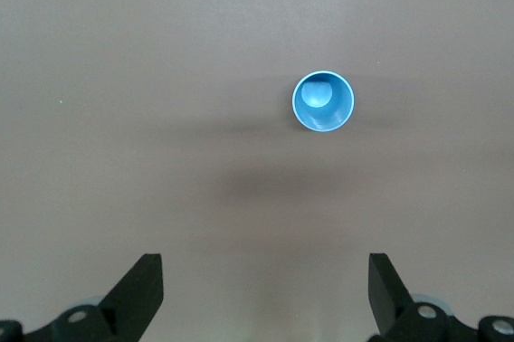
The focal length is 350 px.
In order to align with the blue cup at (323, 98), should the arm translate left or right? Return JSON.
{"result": "right"}
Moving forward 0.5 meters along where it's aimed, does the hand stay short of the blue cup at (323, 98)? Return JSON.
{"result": false}
